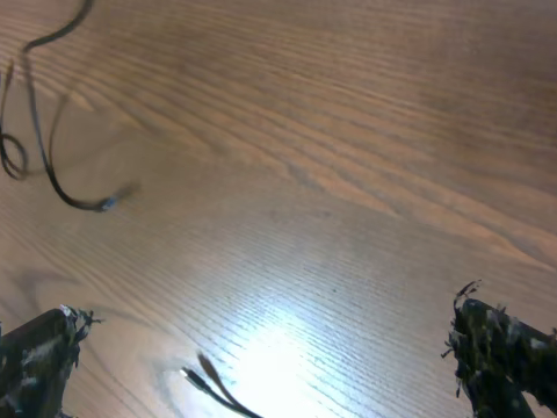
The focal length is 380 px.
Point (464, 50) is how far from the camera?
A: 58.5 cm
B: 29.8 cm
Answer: B
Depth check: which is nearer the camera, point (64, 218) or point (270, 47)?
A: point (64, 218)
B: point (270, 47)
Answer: B
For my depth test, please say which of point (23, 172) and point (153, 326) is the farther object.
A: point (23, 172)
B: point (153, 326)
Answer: A
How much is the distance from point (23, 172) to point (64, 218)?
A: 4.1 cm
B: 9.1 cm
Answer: B
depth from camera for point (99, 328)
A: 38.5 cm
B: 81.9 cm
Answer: A
